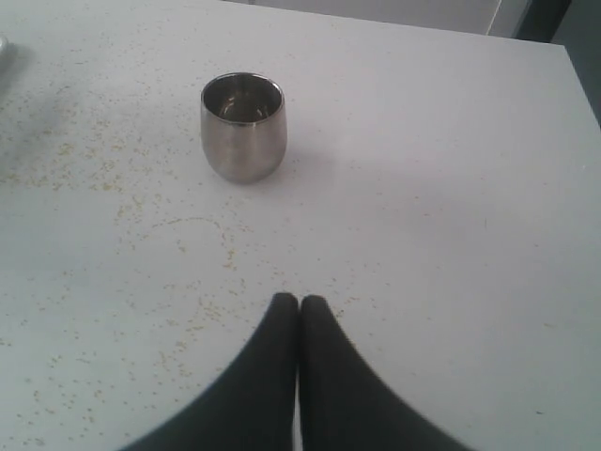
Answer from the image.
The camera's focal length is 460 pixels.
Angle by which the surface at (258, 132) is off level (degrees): 84°
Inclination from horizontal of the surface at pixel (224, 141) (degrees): 88°
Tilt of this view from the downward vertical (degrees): 37°
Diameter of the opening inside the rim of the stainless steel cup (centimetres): 6.0 centimeters
